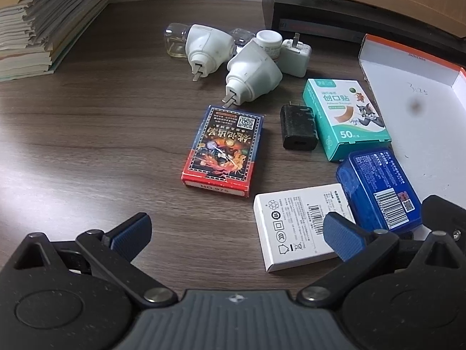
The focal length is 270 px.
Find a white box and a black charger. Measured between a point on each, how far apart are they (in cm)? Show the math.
White box: at (288, 217), depth ≈ 19.7 cm
Black charger: at (297, 120), depth ≈ 26.6 cm
Difference across the image ≈ 8.5 cm
Depth difference = 26.6 − 19.7 = 6.9 cm
Distance = √(difference across the image² + depth difference²) = √(8.5² + 6.9²) = 10.9 cm
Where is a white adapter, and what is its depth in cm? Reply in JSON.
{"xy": [254, 74], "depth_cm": 27.8}
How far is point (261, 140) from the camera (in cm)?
27.5
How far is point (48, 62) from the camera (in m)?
0.320
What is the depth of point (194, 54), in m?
0.306
